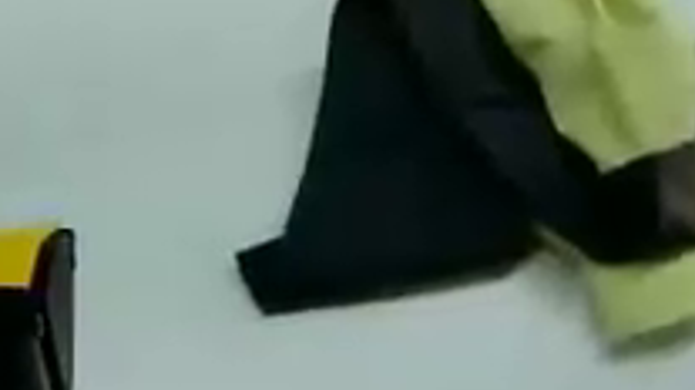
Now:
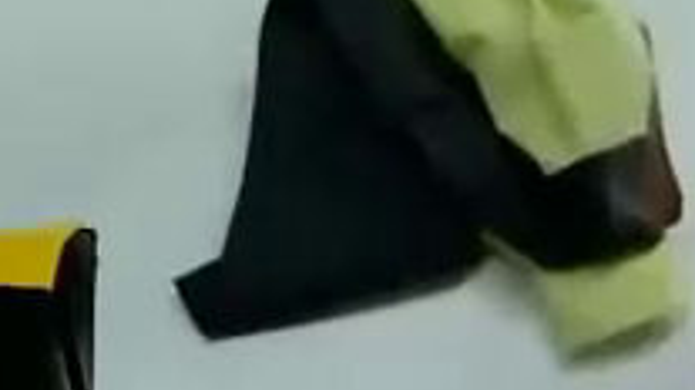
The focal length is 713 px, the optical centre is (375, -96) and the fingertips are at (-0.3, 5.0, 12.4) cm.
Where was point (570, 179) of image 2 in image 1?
[624, 178]
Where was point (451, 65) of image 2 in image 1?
[515, 65]
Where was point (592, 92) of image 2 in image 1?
[648, 97]
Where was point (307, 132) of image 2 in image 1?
[372, 121]
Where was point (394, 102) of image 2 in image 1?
[457, 97]
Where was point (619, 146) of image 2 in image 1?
[671, 149]
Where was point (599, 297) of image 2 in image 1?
[640, 293]
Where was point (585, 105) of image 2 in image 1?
[641, 109]
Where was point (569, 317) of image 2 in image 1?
[612, 311]
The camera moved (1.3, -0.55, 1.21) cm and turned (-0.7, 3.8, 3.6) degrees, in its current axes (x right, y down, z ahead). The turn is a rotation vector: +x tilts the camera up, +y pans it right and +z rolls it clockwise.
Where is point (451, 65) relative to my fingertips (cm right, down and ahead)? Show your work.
In image 1: (515, 65)
Lens distortion: too large to triangulate
Depth by eye ≈ 30.5 cm
Right of the camera = (x − centre x) × depth ÷ focal length = (451 − 375) × 30.5 ÷ 713 = 3.3 cm
Down from the camera = (y − centre y) × depth ÷ focal length = (65 − (-96)) × 30.5 ÷ 713 = 6.9 cm
Offset = (right, down, depth) − fingertips = (3.3, 6.9, 30.5) − (-0.3, 5.0, 12.4) = (3.6, 1.9, 18.1) cm
Is that point where the fingertips would close? no
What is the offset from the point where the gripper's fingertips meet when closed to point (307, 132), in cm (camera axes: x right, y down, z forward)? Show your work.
In image 1: (372, 121)
Lens distortion: too large to triangulate
Depth by eye ≈ 29.5 cm
Right of the camera ≈ -2.9 cm
Down from the camera ≈ 9.8 cm
Offset = (right, down, depth) − fingertips = (-2.9, 9.8, 29.5) − (-0.3, 5.0, 12.4) = (-2.6, 4.8, 17.1) cm
Is that point where the fingertips would close? no
